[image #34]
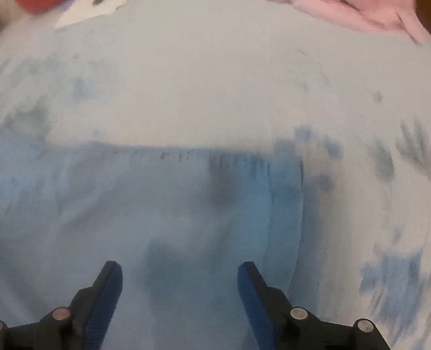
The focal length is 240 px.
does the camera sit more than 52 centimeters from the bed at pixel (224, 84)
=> no
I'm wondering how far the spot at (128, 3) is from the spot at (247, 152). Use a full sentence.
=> The segment joining the spot at (247, 152) and the spot at (128, 3) has a length of 39.8 centimeters.
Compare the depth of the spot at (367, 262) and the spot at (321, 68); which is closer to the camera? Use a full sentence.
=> Of the spot at (321, 68) and the spot at (367, 262), the one nearer the lens is the spot at (367, 262).
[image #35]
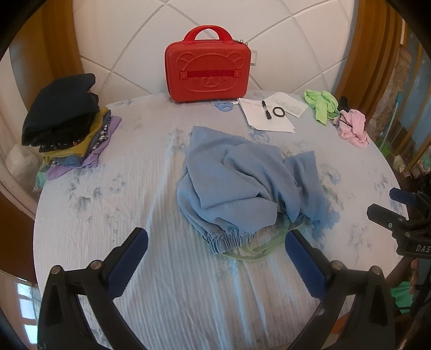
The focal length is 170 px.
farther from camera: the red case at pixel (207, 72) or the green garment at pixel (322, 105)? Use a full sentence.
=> In terms of distance to the camera, between the red case at pixel (207, 72) and the green garment at pixel (322, 105) the larger belongs to the green garment.
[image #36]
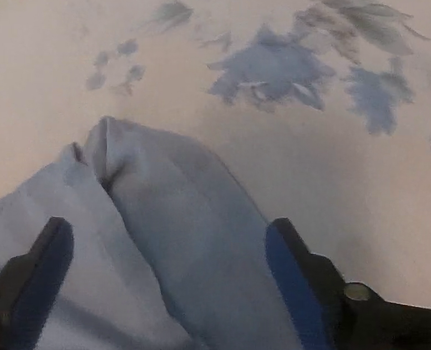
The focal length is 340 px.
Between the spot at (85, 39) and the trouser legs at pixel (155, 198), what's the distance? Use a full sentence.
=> Going straight from the spot at (85, 39) to the trouser legs at pixel (155, 198) covers 17.7 centimeters.
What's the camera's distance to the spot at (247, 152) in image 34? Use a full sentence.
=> The distance between the lens and the spot at (247, 152) in image 34 is 18.2 centimeters.
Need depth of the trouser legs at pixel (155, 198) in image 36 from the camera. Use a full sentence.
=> Relative to the camera, the trouser legs at pixel (155, 198) in image 36 sits at a depth of 21.9 centimeters.
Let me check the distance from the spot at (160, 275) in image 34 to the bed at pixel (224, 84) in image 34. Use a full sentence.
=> Measured in 3D, the distance from the spot at (160, 275) in image 34 to the bed at pixel (224, 84) in image 34 is 17.4 centimeters.
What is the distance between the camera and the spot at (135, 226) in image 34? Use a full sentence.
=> Measured from the camera, the spot at (135, 226) in image 34 is 17.0 centimeters away.
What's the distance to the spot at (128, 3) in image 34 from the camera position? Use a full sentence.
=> The spot at (128, 3) in image 34 sits 35.2 centimeters from the camera.
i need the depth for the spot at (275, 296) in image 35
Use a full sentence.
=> The spot at (275, 296) in image 35 is at a depth of 23.0 centimeters.
